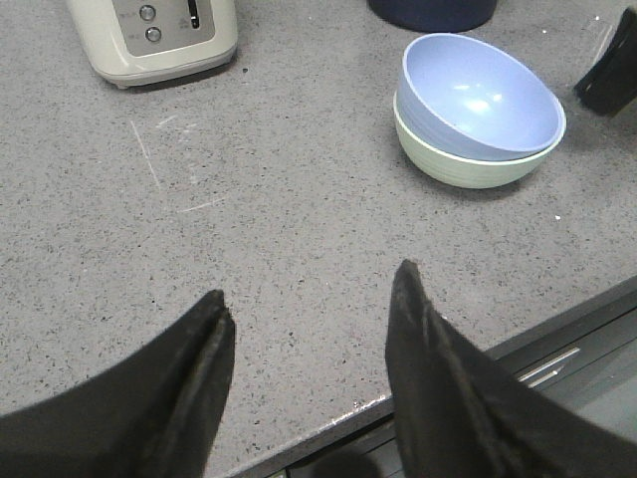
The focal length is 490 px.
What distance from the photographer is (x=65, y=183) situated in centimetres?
41.5

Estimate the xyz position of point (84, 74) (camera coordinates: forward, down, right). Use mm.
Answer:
(516, -150, -247)

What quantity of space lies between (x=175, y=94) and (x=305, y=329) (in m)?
0.293

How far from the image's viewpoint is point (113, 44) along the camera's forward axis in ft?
1.461

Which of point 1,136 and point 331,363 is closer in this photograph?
point 331,363

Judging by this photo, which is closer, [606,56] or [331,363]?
[331,363]

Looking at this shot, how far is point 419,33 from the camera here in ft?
1.864

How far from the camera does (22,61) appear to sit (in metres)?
0.532

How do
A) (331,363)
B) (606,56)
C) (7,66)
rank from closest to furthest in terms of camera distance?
(331,363) → (606,56) → (7,66)

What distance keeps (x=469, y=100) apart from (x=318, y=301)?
0.772ft

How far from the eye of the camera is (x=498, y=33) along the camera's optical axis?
22.33 inches

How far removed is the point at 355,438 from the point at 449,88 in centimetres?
29.9

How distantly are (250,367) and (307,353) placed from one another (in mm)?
37

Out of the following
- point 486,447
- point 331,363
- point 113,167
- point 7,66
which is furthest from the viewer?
point 7,66

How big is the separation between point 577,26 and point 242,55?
39.1 centimetres

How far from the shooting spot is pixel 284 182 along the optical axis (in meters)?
0.414

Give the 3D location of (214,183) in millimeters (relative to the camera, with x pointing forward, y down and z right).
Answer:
(414, -28, -89)

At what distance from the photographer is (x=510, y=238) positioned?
0.376 meters

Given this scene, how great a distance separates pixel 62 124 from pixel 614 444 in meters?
0.502

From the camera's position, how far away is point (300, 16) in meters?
0.593

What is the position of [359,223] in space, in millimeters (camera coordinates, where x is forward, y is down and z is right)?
(386, 5, 32)

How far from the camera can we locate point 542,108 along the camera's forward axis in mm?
401

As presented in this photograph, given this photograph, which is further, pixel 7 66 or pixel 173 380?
pixel 7 66
